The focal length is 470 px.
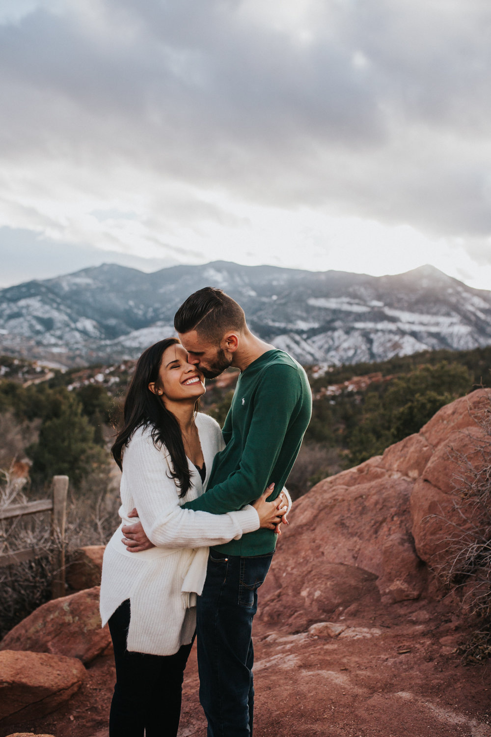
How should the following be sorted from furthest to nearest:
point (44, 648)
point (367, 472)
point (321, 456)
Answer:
point (321, 456) > point (367, 472) > point (44, 648)

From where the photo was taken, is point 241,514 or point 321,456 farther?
point 321,456

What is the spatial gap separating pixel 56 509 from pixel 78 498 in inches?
254

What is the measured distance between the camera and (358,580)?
13.6 feet

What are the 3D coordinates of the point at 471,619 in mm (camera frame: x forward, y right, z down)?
(3109, 1499, 1668)

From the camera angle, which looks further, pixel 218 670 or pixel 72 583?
pixel 72 583

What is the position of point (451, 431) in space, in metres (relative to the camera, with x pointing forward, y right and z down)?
(4.41, 1.94, 0.59)

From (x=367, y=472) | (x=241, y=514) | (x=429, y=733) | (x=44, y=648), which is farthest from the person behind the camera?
(x=367, y=472)

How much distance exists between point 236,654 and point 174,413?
3.55 feet

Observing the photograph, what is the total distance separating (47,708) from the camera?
3520 mm

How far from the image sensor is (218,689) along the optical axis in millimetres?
1997

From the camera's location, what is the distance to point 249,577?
6.60ft

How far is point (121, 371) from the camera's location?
44.9m

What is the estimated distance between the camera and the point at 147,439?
2.05 m

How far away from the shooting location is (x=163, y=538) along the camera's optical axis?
189cm

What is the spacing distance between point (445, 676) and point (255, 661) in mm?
1423

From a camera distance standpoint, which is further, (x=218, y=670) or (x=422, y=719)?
(x=422, y=719)

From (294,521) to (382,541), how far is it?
1.23 m

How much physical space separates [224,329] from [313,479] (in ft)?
35.1

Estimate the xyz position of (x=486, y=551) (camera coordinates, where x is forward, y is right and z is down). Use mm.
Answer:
(3273, 1684, 1276)

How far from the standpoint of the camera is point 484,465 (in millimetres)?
3490

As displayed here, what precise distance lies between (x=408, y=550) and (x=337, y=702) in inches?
62.5

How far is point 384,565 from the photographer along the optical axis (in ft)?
13.3
